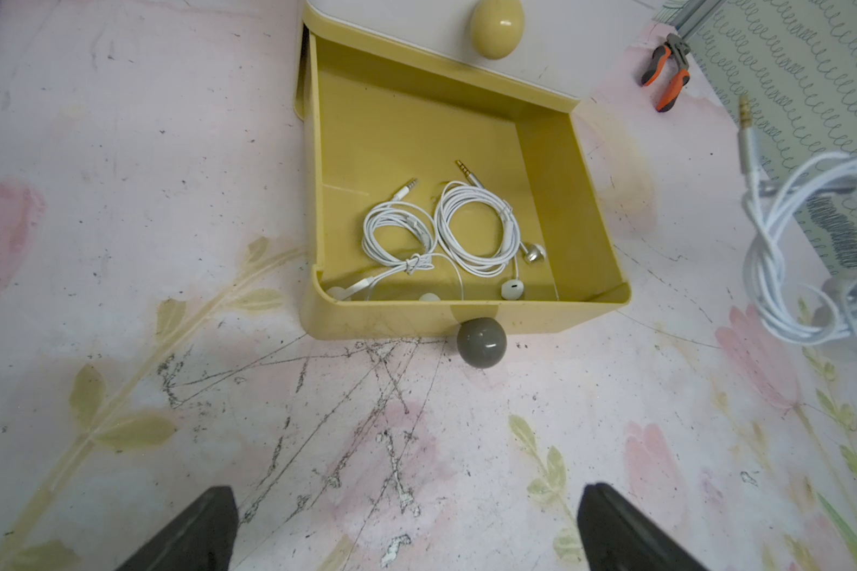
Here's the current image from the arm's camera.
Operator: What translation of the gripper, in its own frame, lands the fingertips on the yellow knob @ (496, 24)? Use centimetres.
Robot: Travel 4.6 cm to the right, 12.2 cm up and 16.7 cm forward.
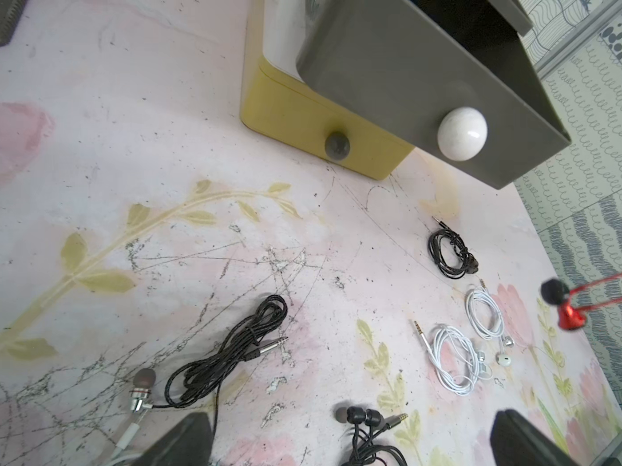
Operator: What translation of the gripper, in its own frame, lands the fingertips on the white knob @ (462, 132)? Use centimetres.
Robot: Travel 6.5 cm to the right, 7.1 cm up and 12.7 cm forward.
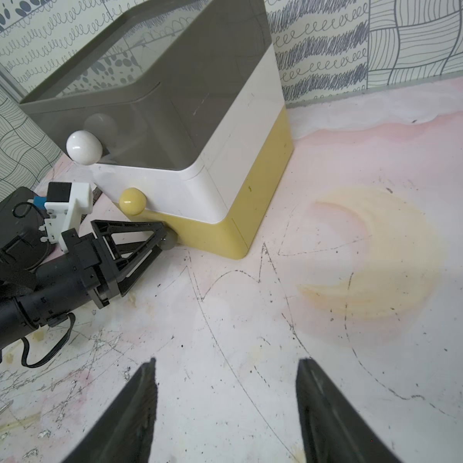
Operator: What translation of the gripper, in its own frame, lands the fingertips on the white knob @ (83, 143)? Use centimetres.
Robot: Travel 12.6 cm to the left, 4.7 cm up and 16.9 cm forward.
